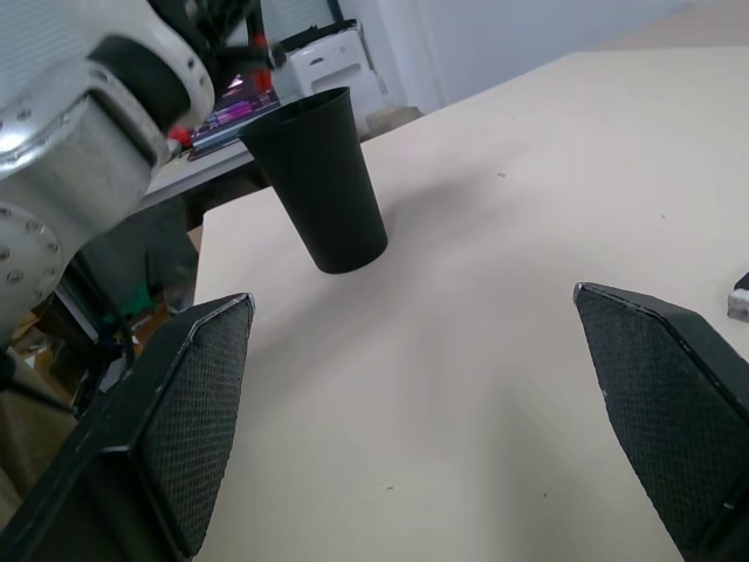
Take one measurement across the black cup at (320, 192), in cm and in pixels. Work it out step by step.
True span ≈ 13.7 cm
Endpoints: (291, 103), (347, 271)
Apparent span = √((347 - 291)² + (271 - 103)²) = 177 px
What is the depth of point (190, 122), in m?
0.25
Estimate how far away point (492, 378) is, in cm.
20.1
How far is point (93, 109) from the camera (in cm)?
19.7
